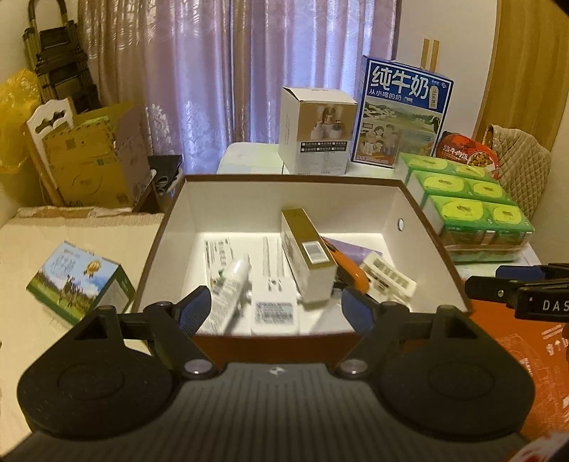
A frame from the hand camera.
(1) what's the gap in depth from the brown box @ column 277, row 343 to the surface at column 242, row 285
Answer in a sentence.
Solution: Seen from the camera, the surface at column 242, row 285 lies further off than the brown box @ column 277, row 343 by about 12.3 cm.
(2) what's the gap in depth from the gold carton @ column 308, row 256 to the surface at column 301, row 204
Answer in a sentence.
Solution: Seen from the camera, the surface at column 301, row 204 lies further off than the gold carton @ column 308, row 256 by about 9.5 cm.
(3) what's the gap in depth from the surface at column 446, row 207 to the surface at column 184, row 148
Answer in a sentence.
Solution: Seen from the camera, the surface at column 184, row 148 lies further off than the surface at column 446, row 207 by about 122.7 cm.
